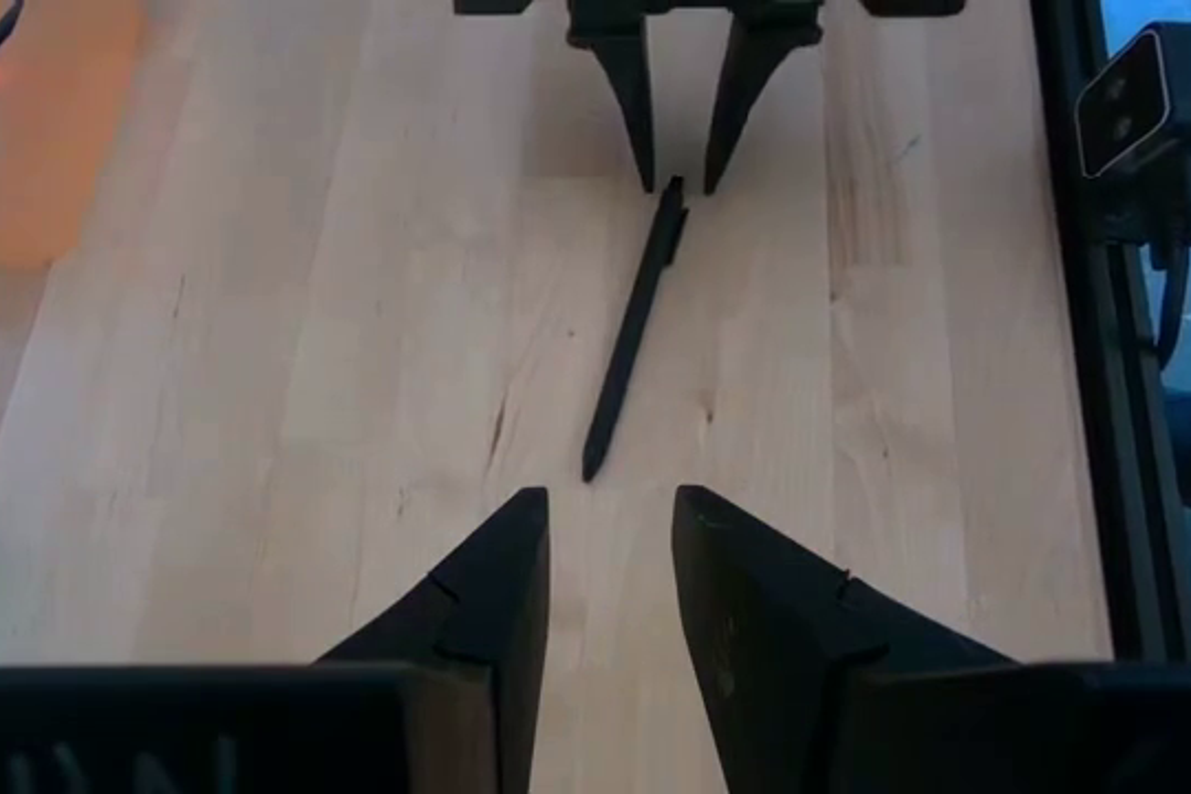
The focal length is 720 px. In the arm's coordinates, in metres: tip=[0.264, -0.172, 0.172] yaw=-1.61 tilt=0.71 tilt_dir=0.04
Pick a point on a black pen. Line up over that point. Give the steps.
Black pen: pixel (629, 331)
Spot straight below the gripper: (601, 618)
Error right in the picture ≈ 0.016 m
Error up in the picture ≈ 0.118 m
Picture right, in the arm's axes = (cos(yaw), sin(yaw)) = (cos(-1.61), sin(-1.61)) = (-0.039, -0.999)
Picture up, in the arm's axes = (-sin(yaw), cos(yaw)) = (0.999, -0.039)
Move = error right × picture right + error up × picture up = 0.016 × (-0.039, -0.999) + 0.118 × (0.999, -0.039) = (0.117, -0.021) m
Goal = tip + move = (0.264, -0.172) + (0.117, -0.021) = (0.381, -0.193) m
Length of the move = √(0.117² + (-0.021)²) = 0.119 m
Lined up to begin with (within 0.02 m)? 0.119 ≥ 0.02, so no
